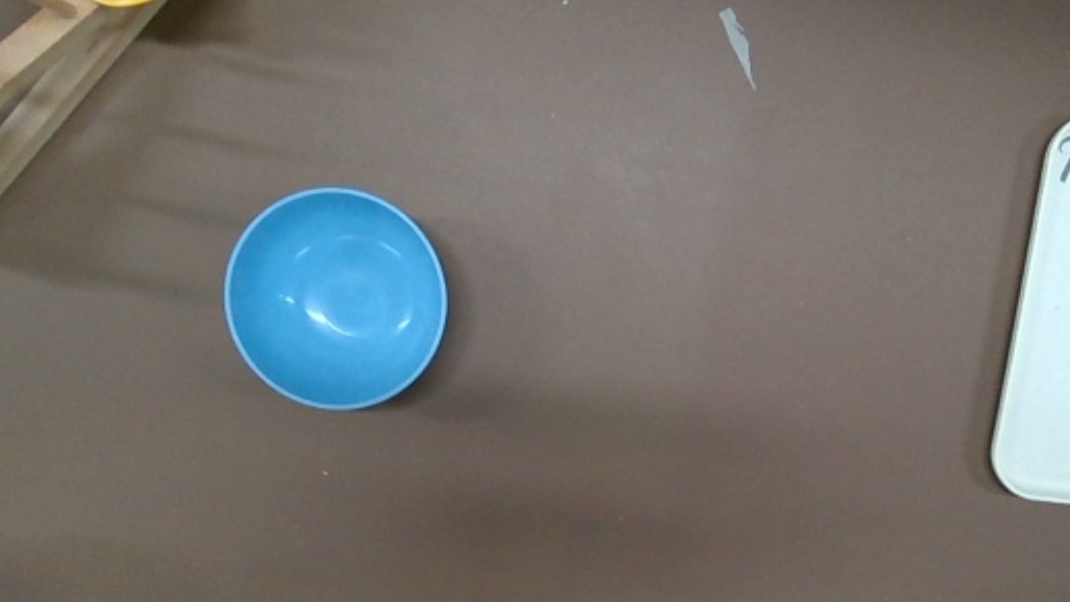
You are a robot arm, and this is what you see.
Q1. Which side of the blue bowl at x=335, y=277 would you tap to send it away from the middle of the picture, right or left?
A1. Right.

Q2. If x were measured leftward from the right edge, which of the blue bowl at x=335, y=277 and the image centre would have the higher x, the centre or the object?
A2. The object.

